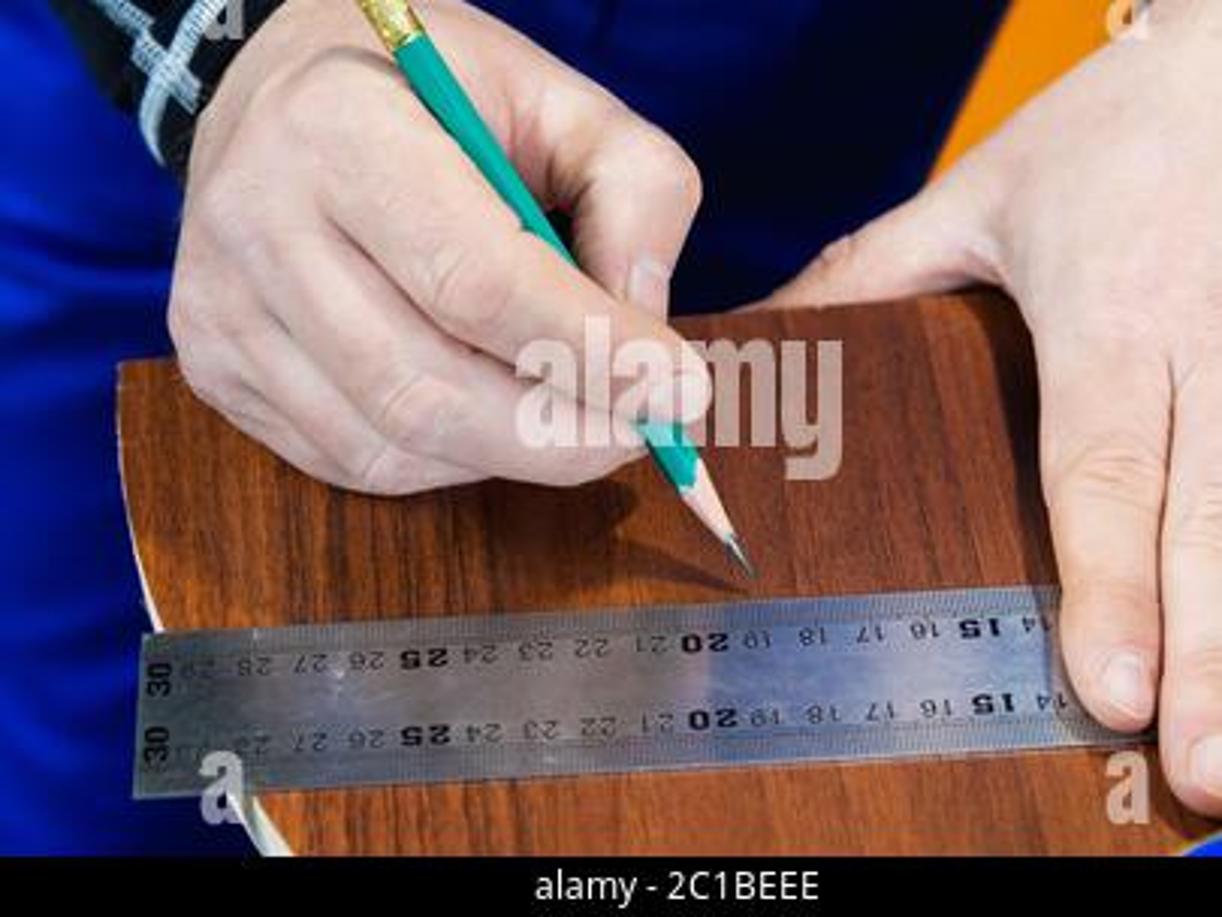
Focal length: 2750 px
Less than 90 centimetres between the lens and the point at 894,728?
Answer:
yes
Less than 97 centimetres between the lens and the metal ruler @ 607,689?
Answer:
yes
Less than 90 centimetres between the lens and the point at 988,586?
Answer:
yes
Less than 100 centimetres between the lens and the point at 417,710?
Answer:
yes
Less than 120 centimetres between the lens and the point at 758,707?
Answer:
yes
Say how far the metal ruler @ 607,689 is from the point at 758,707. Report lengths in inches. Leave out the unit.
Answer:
1.1
